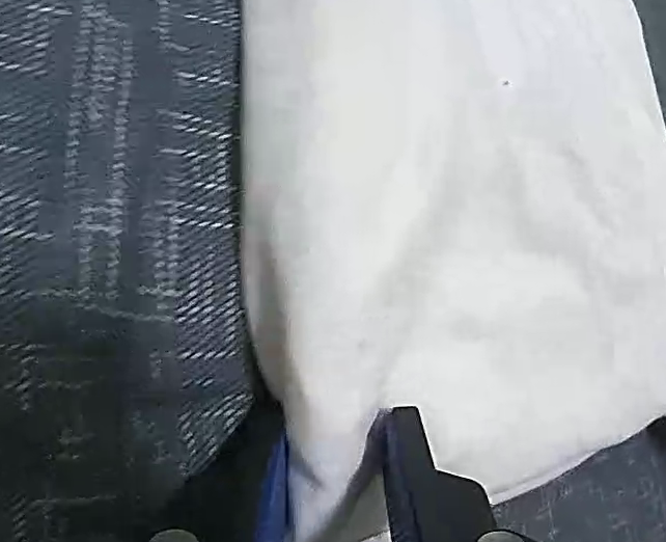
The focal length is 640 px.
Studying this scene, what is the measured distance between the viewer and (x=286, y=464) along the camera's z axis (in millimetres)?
107

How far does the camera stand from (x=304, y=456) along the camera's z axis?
108mm

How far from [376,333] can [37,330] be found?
0.062 m

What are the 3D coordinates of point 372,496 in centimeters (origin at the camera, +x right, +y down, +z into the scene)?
(0.8, 4.3, 11.5)

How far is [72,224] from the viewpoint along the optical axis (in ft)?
0.304

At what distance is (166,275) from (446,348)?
0.213 ft

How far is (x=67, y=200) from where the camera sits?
93 mm

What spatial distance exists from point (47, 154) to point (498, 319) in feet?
0.351

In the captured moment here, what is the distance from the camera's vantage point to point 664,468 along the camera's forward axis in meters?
0.231

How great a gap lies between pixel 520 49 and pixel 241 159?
105 mm

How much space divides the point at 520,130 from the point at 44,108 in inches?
4.90

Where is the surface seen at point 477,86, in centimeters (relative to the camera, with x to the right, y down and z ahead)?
(3.8, -4.8, 15.9)

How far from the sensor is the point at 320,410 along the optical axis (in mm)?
109

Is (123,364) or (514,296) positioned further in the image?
(514,296)

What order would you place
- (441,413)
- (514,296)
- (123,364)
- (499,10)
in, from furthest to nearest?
(499,10) → (514,296) → (441,413) → (123,364)

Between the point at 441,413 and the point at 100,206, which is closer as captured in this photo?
the point at 100,206

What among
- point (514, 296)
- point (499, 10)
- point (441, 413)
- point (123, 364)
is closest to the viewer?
point (123, 364)

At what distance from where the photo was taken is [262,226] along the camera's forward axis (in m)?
0.114

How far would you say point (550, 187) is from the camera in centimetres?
17.0

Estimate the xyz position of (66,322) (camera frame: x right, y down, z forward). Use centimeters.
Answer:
(-4.0, 0.8, 8.9)

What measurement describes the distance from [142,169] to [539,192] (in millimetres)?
110

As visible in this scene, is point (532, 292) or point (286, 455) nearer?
point (286, 455)

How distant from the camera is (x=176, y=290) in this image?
0.341 feet
